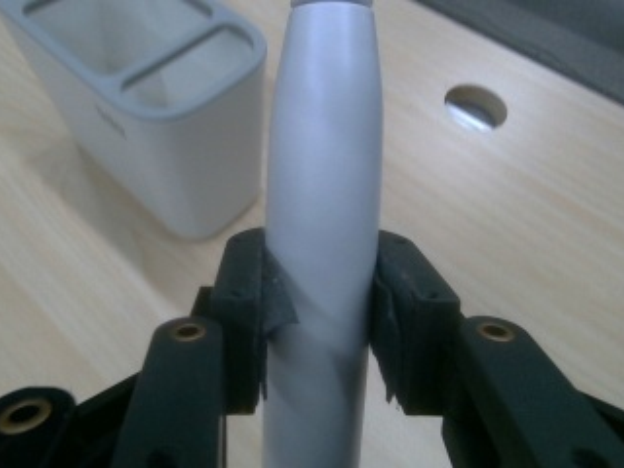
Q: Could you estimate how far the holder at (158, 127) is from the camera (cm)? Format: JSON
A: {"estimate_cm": 16.8}
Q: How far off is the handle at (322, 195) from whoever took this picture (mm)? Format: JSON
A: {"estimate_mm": 84}
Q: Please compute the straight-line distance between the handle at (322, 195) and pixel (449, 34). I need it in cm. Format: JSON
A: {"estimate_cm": 37.3}
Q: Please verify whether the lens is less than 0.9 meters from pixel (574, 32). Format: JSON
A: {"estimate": false}
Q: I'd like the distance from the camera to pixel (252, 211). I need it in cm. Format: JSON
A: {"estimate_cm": 28.1}
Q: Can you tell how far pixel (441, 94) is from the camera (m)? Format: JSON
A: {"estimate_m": 0.353}
